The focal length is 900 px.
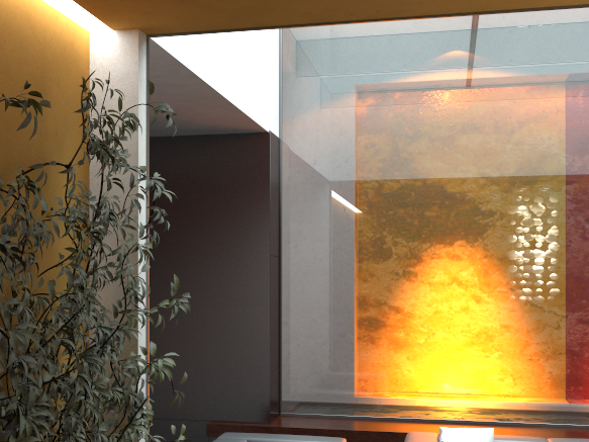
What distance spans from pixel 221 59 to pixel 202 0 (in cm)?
202

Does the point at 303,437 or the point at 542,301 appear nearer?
the point at 303,437

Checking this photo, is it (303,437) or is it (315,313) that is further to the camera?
(315,313)

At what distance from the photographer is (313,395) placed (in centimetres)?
772

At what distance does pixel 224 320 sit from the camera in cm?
740

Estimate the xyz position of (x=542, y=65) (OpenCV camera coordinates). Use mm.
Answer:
(2001, -1257, 7578)

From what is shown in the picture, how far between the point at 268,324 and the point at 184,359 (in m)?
0.78

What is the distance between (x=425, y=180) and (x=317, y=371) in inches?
73.4

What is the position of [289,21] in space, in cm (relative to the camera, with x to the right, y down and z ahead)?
(-3, -92, 423)

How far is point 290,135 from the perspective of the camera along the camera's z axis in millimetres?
7887

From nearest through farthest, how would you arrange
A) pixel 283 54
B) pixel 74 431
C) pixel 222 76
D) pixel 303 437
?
pixel 74 431 → pixel 222 76 → pixel 303 437 → pixel 283 54

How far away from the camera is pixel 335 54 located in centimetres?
786

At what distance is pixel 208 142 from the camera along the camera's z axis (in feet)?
24.6

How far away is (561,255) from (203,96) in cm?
333

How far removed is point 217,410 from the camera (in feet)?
24.2

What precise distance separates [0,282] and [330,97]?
17.1ft

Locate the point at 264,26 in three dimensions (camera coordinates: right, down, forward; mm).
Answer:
(-147, -917, 4307)

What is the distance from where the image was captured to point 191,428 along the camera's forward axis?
7398 mm

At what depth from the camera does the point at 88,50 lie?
14.1 ft

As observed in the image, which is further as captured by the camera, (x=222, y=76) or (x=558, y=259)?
(x=558, y=259)

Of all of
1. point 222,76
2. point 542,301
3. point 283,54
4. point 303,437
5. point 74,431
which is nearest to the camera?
point 74,431

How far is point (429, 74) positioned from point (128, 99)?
13.1 feet

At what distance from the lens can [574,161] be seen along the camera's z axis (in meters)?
7.49
